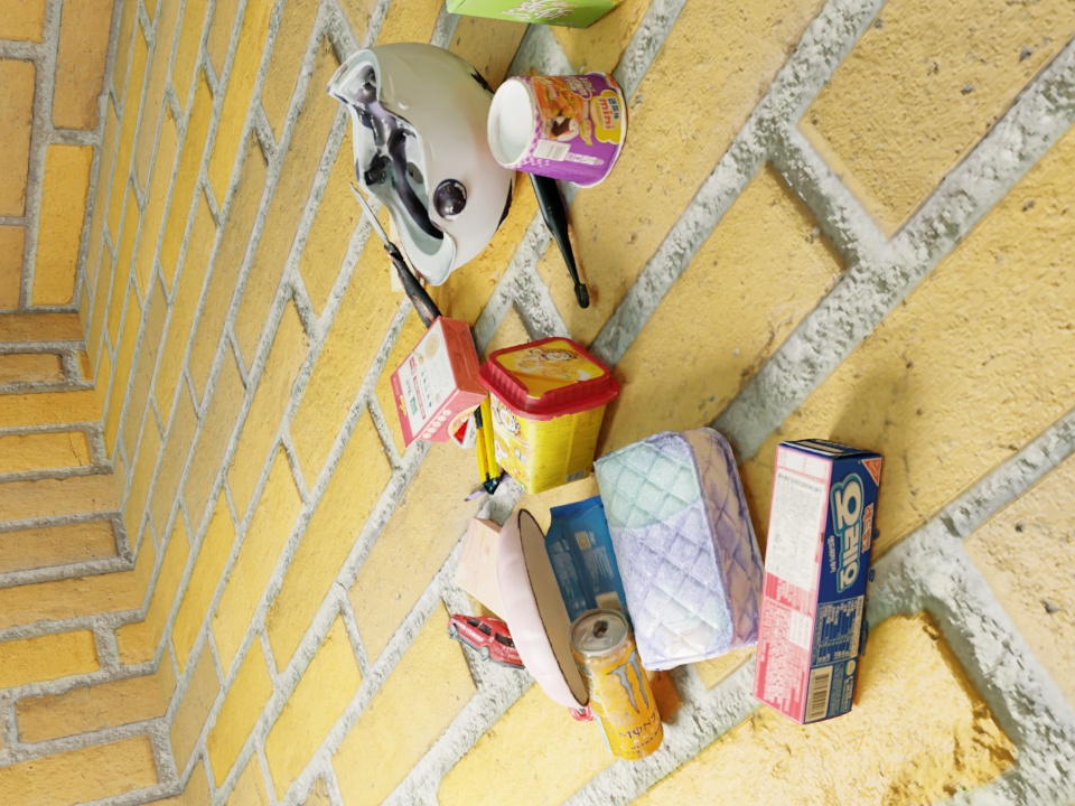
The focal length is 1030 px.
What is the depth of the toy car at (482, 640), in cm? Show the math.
Edge pixels: (447, 631), (519, 654)
Real size: about 8.7 cm
Size in pixels = sqrt((519 - 447)^2 + (654 - 631)^2) = 76 px
Distance from the camera = focal length * real size / size in pixels = 1030 * 8.7 / 76 = 117.9 cm
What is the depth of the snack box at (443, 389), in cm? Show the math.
Edge pixels: (438, 317), (438, 442)
Real size: about 15.1 cm
Size in pixels = 442 - 317 = 125 px
Distance from the camera = focal length * real size / size in pixels = 1030 * 15.1 / 125 = 124.4 cm
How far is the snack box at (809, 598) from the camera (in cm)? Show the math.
Edge pixels: (829, 440), (800, 723)
Real size: about 21.2 cm
Size in pixels = sqrt((829 - 800)^2 + (723 - 440)^2) = 284 px
Distance from the camera = focal length * real size / size in pixels = 1030 * 21.2 / 284 = 76.9 cm
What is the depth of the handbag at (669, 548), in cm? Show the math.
Edge pixels: (656, 433), (713, 658)
Real size: about 19.8 cm
Size in pixels = sqrt((713 - 656)^2 + (658 - 433)^2) = 232 px
Distance from the camera = focal length * real size / size in pixels = 1030 * 19.8 / 232 = 87.9 cm
